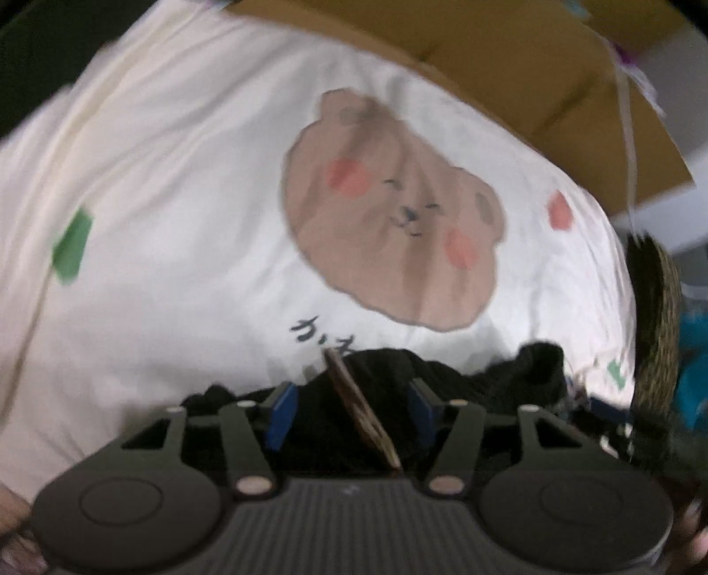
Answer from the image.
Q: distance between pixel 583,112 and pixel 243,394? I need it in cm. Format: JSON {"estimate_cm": 50.4}
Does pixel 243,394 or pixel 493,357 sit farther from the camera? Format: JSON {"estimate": "pixel 493,357"}
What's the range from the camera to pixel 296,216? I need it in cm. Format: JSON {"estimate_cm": 20.2}
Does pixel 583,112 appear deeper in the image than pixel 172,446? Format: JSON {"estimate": true}
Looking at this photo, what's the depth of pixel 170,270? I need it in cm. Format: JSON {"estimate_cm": 16.9}
